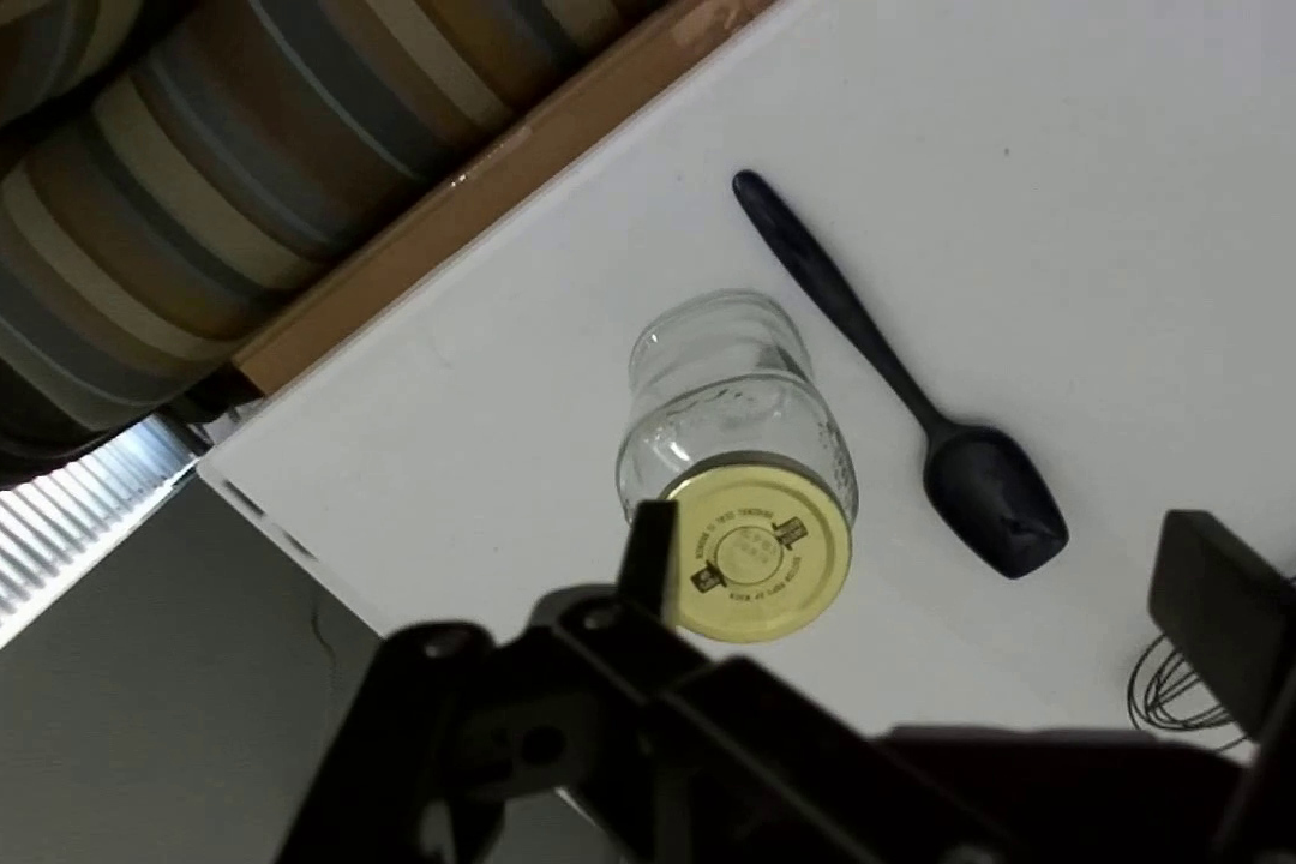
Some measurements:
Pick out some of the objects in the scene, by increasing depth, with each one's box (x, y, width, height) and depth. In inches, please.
glass jar: [617, 292, 241, 350], 11.5 in
black spoon: [733, 170, 336, 408], 17.5 in

